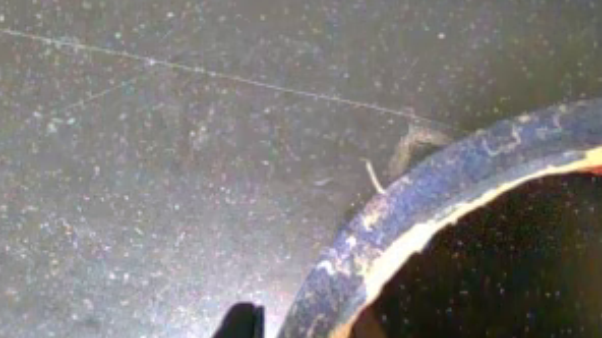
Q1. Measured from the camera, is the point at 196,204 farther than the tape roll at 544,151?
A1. yes

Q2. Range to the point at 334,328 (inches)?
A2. 3.3 inches or so.

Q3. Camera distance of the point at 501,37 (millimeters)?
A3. About 129 millimeters from the camera.

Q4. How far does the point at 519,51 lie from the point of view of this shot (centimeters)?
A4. It's 12.8 centimeters away.

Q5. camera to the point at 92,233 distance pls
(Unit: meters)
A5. The camera is 0.150 meters from the point at 92,233.

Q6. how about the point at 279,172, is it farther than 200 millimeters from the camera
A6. no

